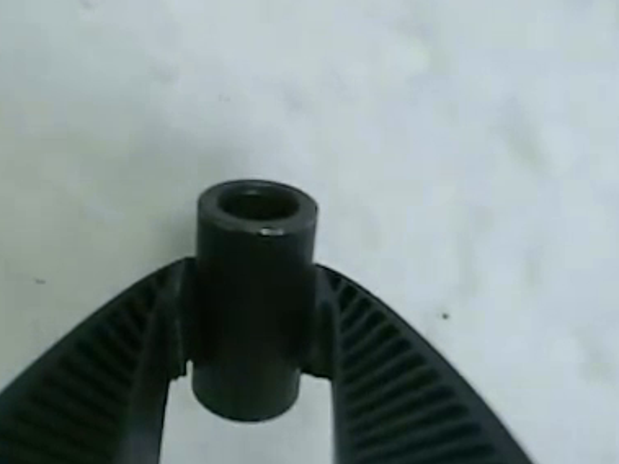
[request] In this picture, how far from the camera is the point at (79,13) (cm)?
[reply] About 12.5 centimeters.
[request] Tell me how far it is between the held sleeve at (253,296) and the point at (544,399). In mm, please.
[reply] About 71 millimeters.
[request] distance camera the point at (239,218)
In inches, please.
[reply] About 4.8 inches.
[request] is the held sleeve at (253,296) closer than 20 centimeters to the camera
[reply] Yes.
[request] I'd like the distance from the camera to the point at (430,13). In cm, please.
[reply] About 12.7 centimeters.
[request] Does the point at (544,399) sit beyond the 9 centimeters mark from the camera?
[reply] Yes.
